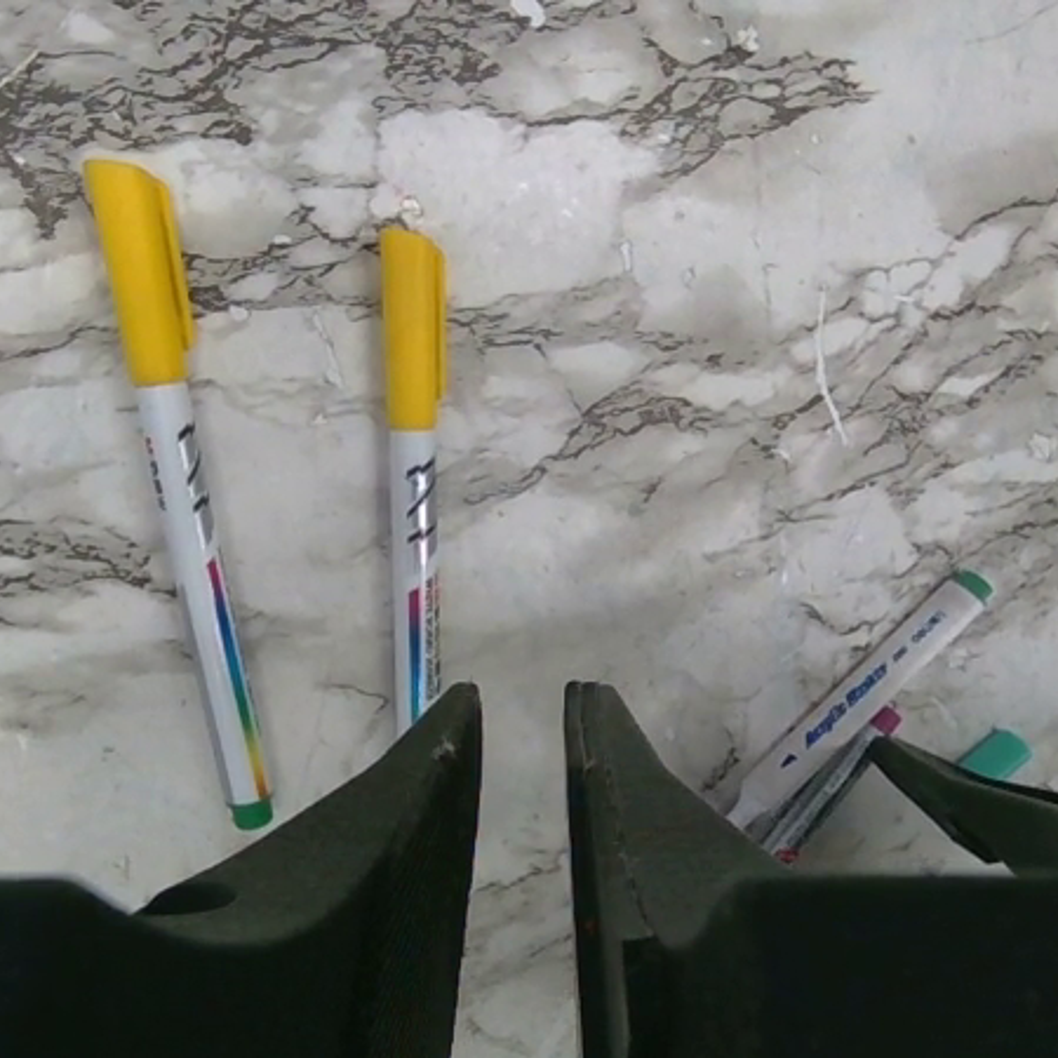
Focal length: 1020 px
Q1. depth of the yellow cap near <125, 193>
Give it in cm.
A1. 19.0 cm, roughly.

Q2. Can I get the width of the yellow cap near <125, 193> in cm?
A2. 1.4 cm wide.

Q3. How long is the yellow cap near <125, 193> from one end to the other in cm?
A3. That's around 4.1 cm.

